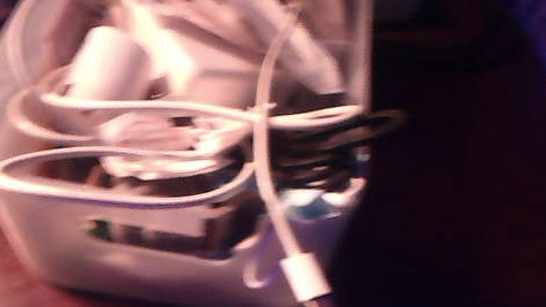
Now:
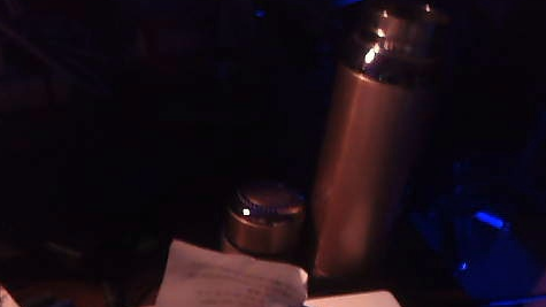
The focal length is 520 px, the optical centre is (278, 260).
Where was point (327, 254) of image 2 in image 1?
out of view
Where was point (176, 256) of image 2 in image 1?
out of view
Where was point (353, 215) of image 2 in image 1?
out of view
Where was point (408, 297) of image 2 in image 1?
out of view
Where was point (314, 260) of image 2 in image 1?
out of view
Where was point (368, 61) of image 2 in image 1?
out of view
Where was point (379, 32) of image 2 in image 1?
out of view
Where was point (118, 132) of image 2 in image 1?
out of view
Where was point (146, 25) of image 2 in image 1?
out of view
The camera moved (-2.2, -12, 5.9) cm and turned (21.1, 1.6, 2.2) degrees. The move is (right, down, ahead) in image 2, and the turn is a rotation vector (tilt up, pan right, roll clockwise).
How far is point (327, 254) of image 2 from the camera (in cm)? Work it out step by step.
In image 1: out of view, so can't triangulate
Estimated depth ≈ 42.7 cm
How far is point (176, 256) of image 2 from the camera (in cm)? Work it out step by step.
In image 1: out of view, so can't triangulate
Estimated depth ≈ 23.7 cm
